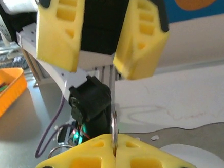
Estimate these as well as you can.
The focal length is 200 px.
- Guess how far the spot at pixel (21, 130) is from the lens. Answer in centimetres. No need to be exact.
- Depth: 57 cm.
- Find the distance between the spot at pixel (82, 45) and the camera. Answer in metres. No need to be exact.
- Looks like 0.18 m.
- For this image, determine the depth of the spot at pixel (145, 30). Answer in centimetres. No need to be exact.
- The spot at pixel (145, 30) sits about 12 cm away.
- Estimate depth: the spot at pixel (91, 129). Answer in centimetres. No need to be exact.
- 46 cm or so.
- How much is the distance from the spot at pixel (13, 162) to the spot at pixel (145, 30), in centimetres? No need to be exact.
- Approximately 50 cm.
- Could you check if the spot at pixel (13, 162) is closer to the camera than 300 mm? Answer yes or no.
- No
